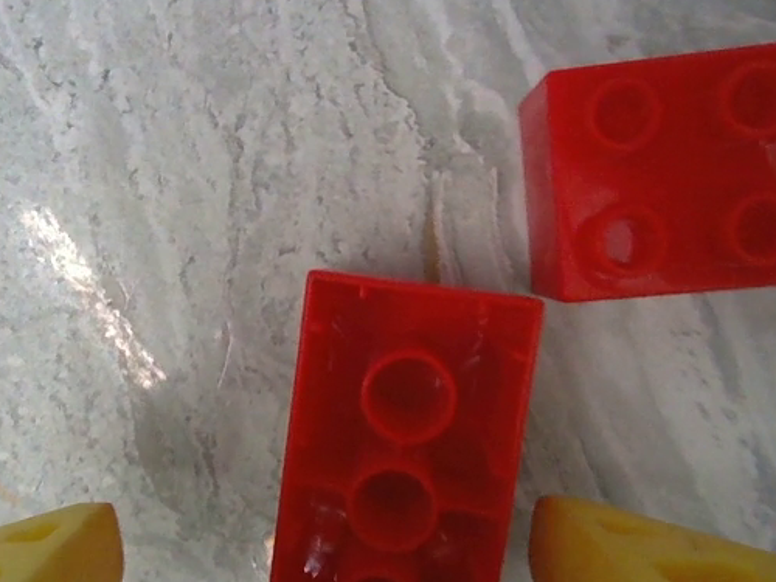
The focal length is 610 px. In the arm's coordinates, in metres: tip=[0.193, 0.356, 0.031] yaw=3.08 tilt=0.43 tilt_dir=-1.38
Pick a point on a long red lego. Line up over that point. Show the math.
Long red lego: at (404, 471)
Where the gripper would land: (327, 529)
Error right in the image ≈ 0.012 m
Error up in the image ≈ 0.012 m
Image right, in the arm's axes = (cos(yaw), sin(yaw)) = (cos(3.08), sin(3.08)) = (-0.998, 0.062)
Image up, in the arm's axes = (-sin(yaw), cos(yaw)) = (-0.062, -0.998)
Move = error right · image right + error up · image up = 0.012 · (-0.998, 0.062) + 0.012 · (-0.062, -0.998) = (-0.013, -0.011) m
New position = tip + move = (0.193, 0.356) + (-0.013, -0.011) = (0.180, 0.345) m
Length of the move = √((-0.013)² + (-0.011)²) = 0.017 m
Lined up before the move (within 0.02 m)? 0.017 < 0.02, so yes
